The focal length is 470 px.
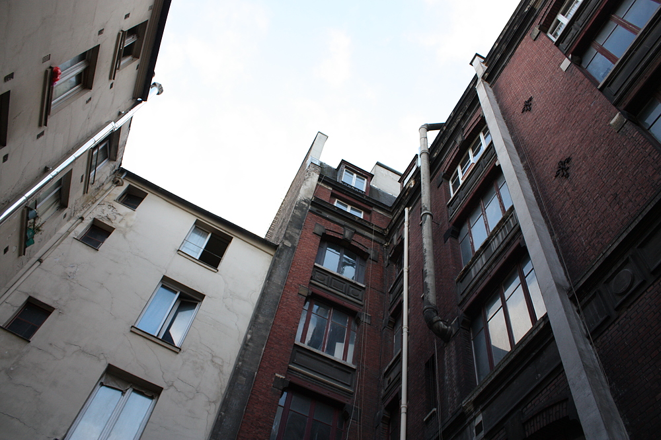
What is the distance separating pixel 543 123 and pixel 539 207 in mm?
2903

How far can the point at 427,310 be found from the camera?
13.7 metres

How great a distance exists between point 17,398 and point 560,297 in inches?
489

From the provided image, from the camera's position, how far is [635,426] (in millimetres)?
6859

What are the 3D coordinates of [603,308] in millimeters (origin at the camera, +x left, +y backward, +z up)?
(-4845, -8305, -1564)

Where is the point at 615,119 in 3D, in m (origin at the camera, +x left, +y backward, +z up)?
(-6.16, -10.12, 2.18)

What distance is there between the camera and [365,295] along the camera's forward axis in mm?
20125

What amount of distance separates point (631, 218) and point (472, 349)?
5.68 metres

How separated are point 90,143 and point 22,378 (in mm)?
6444

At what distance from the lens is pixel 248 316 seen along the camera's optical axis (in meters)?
16.8

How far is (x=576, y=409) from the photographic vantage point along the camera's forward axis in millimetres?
7910

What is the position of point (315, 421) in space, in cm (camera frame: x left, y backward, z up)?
(49, -1541, -662)

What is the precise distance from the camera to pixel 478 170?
52.7ft

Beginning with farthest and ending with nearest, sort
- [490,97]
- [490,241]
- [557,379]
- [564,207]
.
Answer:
[490,97] → [490,241] → [564,207] → [557,379]

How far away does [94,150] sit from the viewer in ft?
50.4

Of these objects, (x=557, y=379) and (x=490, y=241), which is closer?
(x=557, y=379)

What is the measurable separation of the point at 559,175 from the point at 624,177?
215 centimetres

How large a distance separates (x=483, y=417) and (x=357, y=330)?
343 inches

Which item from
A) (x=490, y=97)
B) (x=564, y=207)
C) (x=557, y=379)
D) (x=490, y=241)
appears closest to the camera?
(x=557, y=379)

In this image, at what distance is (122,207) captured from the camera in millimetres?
17391

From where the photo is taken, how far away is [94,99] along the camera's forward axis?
13594mm

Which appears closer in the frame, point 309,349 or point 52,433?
point 52,433

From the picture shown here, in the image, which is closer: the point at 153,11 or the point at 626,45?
the point at 626,45
